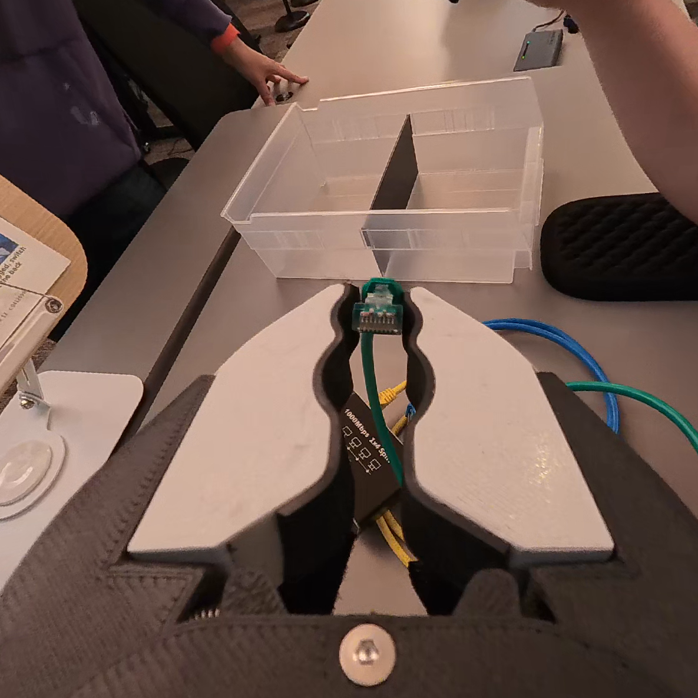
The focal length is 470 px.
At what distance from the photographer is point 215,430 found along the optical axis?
0.085 metres

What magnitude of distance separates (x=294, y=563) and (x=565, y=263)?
0.418m

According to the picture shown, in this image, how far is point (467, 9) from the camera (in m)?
0.910

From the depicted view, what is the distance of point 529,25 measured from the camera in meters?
0.803

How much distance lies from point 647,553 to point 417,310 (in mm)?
67

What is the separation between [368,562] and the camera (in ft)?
1.126

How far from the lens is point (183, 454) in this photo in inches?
3.18

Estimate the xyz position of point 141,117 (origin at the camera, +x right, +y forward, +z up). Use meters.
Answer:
(-1.082, 2.505, 1.219)

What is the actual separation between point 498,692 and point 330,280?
49.0 cm

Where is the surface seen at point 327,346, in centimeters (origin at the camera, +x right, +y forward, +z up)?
(-0.4, 10.3, 0.1)

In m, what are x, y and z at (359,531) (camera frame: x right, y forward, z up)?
(0.008, 0.333, -0.124)

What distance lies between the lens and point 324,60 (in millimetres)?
950

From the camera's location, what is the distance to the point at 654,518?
6.6cm

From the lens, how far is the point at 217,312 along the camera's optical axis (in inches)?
21.41

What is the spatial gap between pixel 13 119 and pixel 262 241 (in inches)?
13.80

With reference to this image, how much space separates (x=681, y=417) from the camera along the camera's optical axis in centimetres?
30.7
